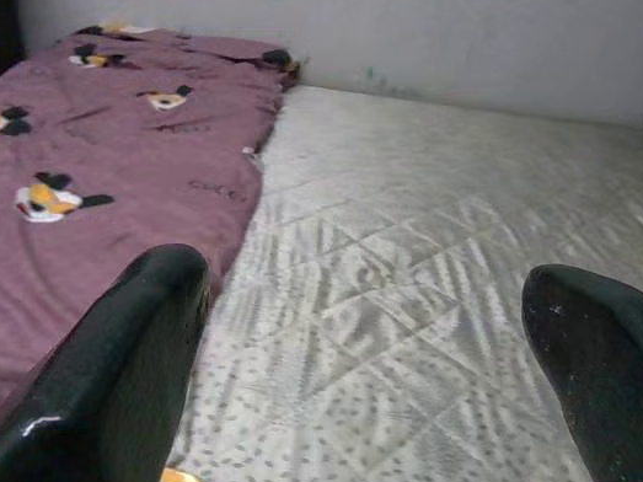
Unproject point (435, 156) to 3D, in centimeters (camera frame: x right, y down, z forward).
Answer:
(25.2, -18.6, 109.6)

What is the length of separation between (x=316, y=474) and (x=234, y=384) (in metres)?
0.128

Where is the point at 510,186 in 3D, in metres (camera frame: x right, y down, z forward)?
(0.390, -0.113, 1.019)

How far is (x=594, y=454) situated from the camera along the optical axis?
3.07 inches

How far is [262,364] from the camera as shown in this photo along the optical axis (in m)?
0.547

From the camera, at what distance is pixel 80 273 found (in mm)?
604

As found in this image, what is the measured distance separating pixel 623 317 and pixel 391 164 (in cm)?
98.2

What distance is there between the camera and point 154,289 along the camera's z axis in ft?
0.261

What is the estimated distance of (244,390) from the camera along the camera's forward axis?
0.516m

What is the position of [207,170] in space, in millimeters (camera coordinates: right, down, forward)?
(-196, -121, 861)

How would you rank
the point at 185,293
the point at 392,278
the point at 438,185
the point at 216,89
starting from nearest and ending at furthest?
the point at 185,293, the point at 392,278, the point at 438,185, the point at 216,89

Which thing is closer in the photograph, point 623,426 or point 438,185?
point 623,426

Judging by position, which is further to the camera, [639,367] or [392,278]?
[392,278]

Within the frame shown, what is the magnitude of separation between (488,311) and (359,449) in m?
0.290

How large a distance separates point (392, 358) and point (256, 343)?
0.518 feet

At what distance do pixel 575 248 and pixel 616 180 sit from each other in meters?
0.402

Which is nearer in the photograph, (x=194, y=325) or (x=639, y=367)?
(x=639, y=367)

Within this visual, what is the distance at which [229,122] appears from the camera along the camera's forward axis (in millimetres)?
1033

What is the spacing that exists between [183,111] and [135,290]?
1042 mm

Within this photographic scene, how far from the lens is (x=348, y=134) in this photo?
114.5cm

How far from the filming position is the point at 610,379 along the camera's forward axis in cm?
7.3

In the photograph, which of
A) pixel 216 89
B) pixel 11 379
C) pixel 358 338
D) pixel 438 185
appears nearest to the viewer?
pixel 11 379

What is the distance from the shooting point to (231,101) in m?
1.116
